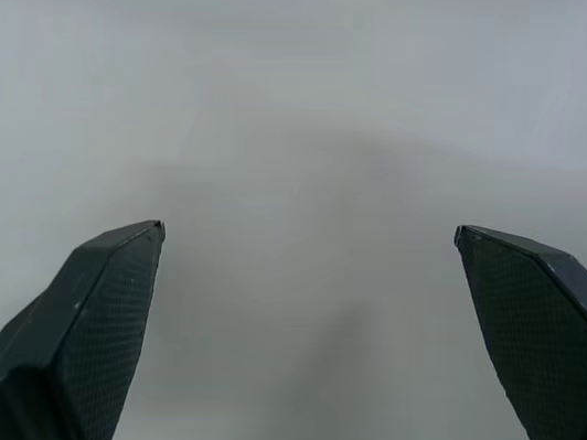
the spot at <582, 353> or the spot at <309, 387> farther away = spot at <309, 387>
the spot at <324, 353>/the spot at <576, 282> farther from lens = spot at <324, 353>
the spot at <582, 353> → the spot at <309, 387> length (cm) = 5.6
